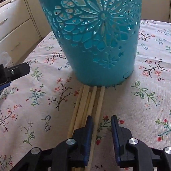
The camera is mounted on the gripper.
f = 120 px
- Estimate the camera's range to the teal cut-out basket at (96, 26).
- Approx. 92 mm
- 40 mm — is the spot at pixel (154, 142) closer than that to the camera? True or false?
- False
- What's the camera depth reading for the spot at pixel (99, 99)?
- Approx. 149 mm
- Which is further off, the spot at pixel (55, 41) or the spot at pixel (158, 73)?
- The spot at pixel (55, 41)
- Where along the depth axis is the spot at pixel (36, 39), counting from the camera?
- Approx. 1345 mm
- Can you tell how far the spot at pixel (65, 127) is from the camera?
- Approx. 134 mm
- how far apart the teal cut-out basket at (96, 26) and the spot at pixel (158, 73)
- Approx. 122 mm
